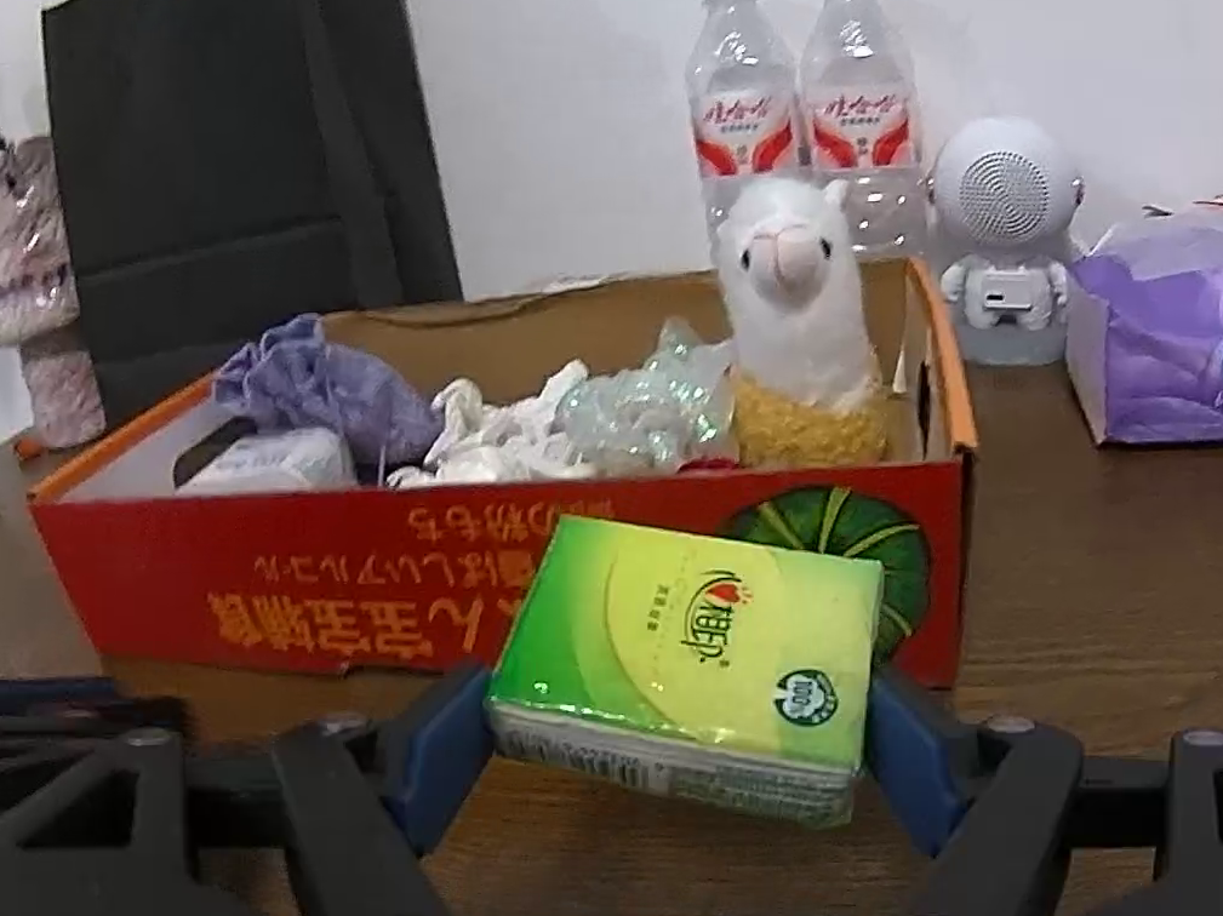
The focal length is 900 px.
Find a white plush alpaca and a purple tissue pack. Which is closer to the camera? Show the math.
White plush alpaca: at (787, 269), depth ≈ 28.7 cm
Purple tissue pack: at (1198, 324), depth ≈ 32.6 cm
Compare the depths: 28.7 < 32.6
Closer to the camera: white plush alpaca
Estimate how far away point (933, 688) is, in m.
0.233
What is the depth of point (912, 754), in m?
0.110
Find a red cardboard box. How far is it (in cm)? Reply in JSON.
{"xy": [296, 580], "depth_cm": 25.4}
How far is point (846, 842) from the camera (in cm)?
18.9
